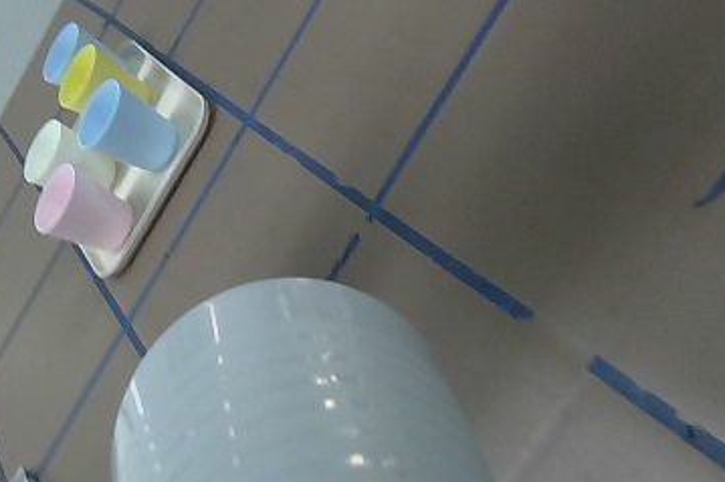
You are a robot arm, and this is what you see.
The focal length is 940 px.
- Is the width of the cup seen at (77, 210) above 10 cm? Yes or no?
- no
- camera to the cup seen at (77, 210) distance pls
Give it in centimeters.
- 96.0 cm
